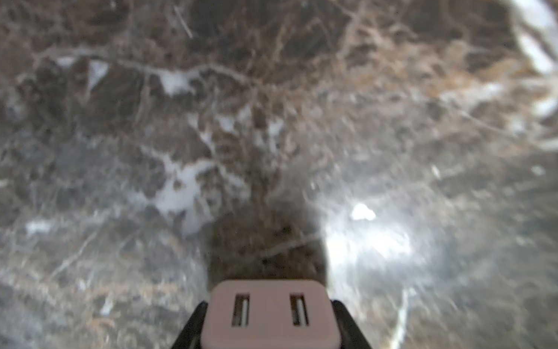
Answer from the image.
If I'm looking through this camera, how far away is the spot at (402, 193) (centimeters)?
Depth: 8.9 cm.
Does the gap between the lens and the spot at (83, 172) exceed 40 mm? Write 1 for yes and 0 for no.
1
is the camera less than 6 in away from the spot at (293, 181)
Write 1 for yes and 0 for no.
1
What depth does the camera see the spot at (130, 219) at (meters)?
0.088 m, roughly.
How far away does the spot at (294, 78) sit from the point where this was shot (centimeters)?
Its depth is about 7.4 cm.
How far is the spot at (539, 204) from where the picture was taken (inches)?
Its depth is about 3.7 in.
